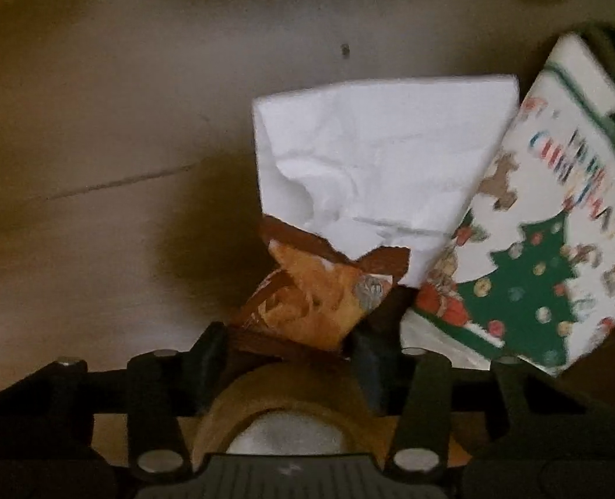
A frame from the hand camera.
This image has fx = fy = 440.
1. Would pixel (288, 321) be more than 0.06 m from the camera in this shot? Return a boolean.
True
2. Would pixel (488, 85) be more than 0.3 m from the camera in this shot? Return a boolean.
False
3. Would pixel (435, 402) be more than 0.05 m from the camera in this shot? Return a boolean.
True
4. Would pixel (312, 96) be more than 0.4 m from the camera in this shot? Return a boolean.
False
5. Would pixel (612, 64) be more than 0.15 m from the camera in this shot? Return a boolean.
True
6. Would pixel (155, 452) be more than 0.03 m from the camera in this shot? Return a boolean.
True
